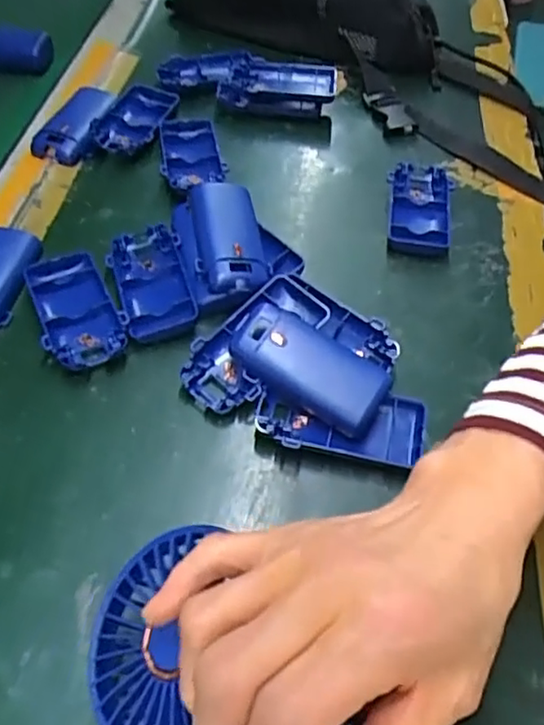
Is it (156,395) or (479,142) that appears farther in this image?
(479,142)

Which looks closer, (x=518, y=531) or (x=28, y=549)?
(x=518, y=531)

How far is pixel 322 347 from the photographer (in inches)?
14.54

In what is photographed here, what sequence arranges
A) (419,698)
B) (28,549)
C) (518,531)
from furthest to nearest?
(28,549)
(518,531)
(419,698)

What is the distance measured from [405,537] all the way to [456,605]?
27 millimetres

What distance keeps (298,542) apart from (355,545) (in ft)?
0.070

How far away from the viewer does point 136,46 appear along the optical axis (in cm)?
64.0

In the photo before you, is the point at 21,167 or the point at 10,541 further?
the point at 21,167

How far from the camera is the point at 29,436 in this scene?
35.8cm

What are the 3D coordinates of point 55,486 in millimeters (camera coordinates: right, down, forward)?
(-115, 66, 340)

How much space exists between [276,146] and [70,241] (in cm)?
20.6

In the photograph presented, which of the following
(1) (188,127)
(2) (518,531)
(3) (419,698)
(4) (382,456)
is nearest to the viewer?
(3) (419,698)

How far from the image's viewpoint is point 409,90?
60.4 cm

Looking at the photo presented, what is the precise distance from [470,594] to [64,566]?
7.95 inches

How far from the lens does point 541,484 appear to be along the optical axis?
0.237 metres

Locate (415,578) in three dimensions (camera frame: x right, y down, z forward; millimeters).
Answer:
(44, 65, 194)

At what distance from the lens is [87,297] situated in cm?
41.6

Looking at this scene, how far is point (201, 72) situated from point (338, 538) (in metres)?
0.532

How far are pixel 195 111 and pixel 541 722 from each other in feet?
1.746

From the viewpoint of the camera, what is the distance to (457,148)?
1.795 feet

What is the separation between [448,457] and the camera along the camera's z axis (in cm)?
25.1

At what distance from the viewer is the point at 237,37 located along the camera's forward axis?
0.674 m

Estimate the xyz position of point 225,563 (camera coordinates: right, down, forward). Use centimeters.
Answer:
(-1.6, 7.1, 22.6)
